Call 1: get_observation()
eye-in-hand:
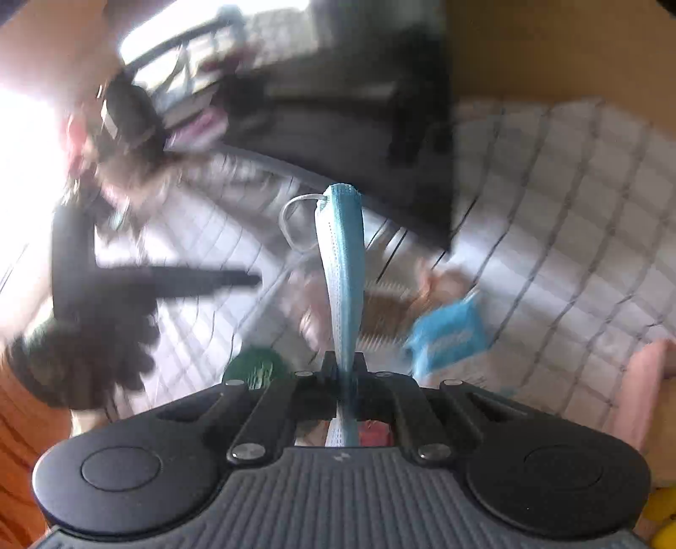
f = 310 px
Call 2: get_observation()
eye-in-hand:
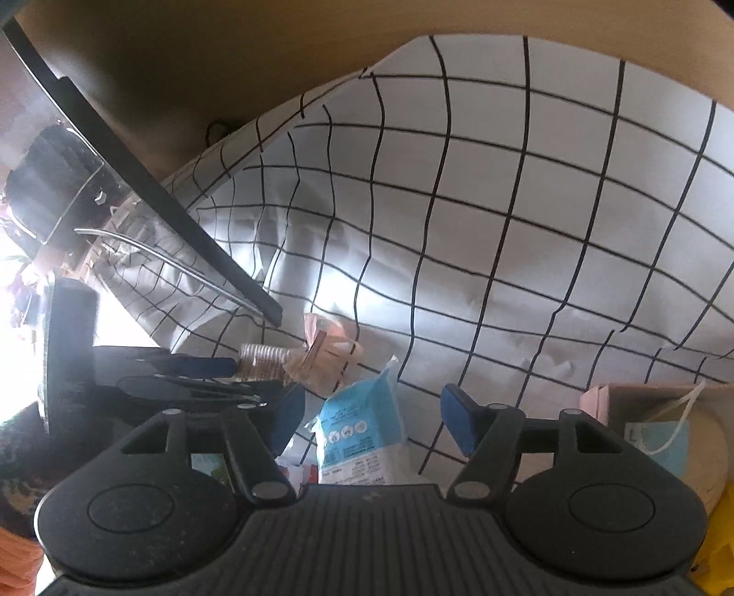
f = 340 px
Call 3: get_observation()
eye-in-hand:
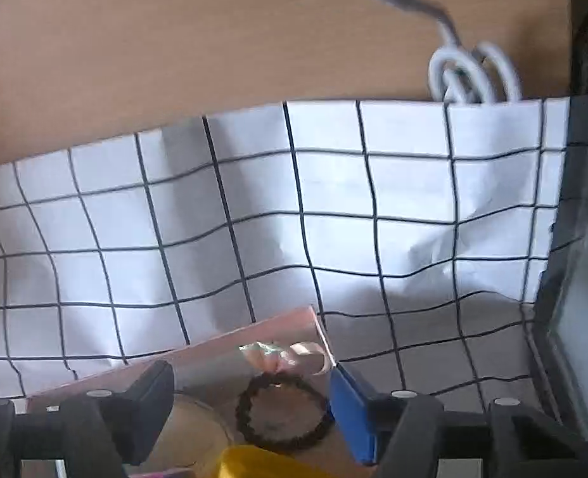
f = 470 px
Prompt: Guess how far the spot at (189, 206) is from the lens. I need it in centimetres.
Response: 26.4 centimetres

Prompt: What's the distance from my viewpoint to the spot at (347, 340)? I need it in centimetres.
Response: 29.5 centimetres

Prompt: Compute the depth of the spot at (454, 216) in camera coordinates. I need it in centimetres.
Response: 23.3 centimetres

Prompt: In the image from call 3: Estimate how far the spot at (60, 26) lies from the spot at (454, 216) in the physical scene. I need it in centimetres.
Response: 22.8 centimetres

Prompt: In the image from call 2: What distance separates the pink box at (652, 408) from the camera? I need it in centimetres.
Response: 14.4 centimetres

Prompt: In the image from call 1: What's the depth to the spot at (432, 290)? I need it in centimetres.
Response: 30.9 centimetres

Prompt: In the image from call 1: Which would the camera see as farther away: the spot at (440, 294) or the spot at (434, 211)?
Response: the spot at (440, 294)

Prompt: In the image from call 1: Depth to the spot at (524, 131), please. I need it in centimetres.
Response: 22.5 centimetres

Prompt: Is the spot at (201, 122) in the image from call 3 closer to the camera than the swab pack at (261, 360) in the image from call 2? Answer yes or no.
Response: yes

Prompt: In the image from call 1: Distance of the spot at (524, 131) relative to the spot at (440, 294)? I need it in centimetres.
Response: 17.7 centimetres

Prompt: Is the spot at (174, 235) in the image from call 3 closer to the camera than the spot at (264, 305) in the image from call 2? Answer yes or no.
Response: no

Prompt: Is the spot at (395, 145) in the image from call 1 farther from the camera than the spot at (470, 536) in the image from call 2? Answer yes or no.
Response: yes

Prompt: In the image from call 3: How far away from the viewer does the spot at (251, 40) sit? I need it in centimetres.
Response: 22.4 centimetres

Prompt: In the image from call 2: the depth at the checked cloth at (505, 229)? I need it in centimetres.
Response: 18.2 centimetres

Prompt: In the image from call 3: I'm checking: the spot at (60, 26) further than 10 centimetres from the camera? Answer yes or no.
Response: yes

